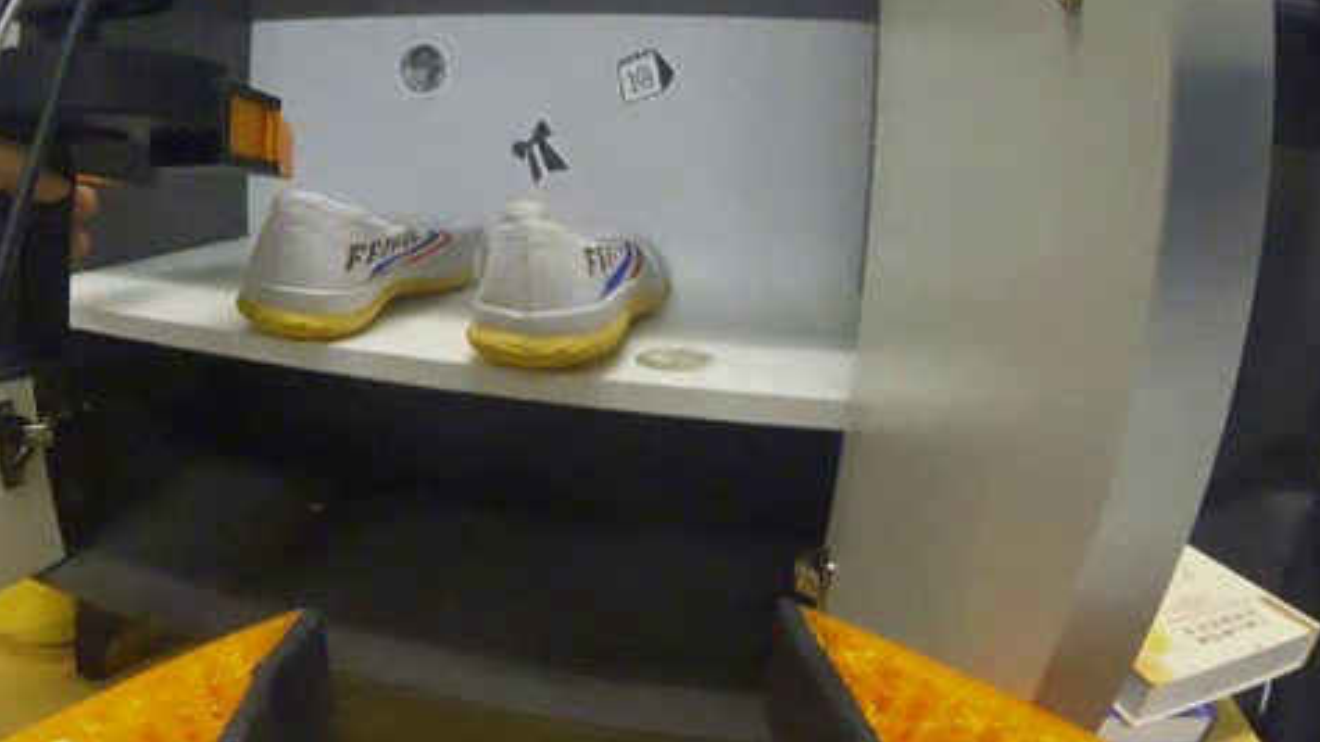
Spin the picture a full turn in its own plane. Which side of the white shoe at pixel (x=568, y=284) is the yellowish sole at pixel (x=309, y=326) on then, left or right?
left
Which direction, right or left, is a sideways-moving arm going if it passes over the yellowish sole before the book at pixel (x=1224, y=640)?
right
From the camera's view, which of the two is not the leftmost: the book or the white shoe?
the book
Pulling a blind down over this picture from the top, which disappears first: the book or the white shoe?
the white shoe
